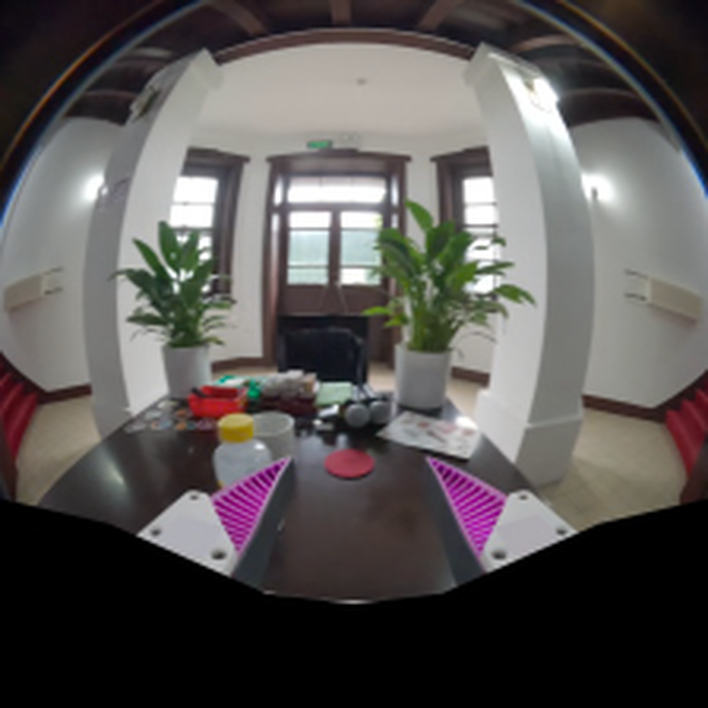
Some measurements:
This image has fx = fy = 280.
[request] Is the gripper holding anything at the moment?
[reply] No, it's empty.
[request] So how far is the small red disc at pixel column 349, row 466 from the dark table at pixel column 349, row 538? Tell me briefly.
[reply] Looks like 173 mm.
[request] What's the camera's distance to the dark teapot-like vessel at pixel column 368, row 412? Tell me briefly.
[reply] Roughly 592 mm.
[request] Given the bottle at pixel column 238, row 453 and the dark table at pixel column 349, row 538, return the one farther from the camera. Answer in a sentence.
[reply] The dark table is the farther one.
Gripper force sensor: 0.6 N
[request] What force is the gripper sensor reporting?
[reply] 0.6 N
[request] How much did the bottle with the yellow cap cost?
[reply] I can't tell from the photo.
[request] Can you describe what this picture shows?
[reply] A wide-angle view of a dark table with assorted items and potted plants on or around it, in a white-walled room with pillars, windows and a wooden door, seen from behind a two-fingered gripper.
